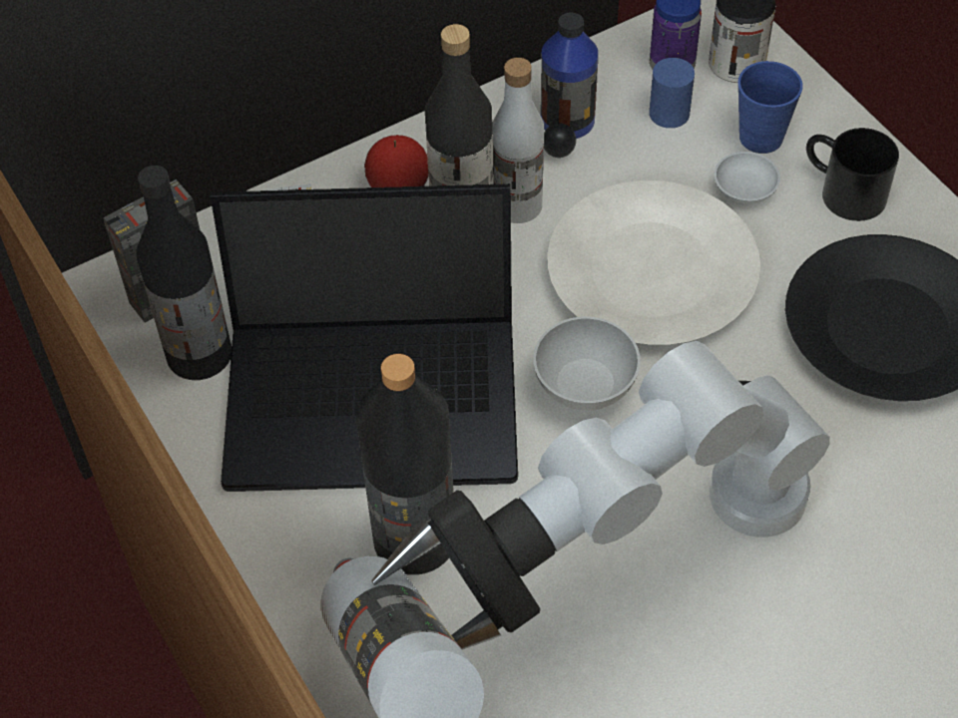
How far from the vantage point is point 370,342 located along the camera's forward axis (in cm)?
190.7

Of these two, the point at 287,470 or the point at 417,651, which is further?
the point at 287,470

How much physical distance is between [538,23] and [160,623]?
106.8 cm

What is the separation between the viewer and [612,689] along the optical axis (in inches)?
65.52

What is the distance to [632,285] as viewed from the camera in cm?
195.9

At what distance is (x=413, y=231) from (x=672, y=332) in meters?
0.321

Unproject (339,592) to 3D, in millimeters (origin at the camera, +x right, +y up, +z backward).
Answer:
(-127, -213, -1521)

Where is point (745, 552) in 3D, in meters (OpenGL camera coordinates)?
(0.280, -0.203, -1.752)

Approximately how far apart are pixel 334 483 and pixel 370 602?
0.349 metres

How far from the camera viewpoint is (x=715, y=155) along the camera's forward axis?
208.4cm

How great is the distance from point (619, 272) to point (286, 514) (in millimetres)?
492

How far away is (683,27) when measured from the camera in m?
2.085

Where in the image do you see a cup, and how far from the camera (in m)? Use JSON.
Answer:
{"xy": [766, 104], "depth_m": 2.090}

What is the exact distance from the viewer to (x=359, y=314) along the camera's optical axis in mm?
1908

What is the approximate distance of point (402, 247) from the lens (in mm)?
1840

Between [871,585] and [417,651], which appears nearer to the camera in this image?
[417,651]

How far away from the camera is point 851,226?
201.1 cm
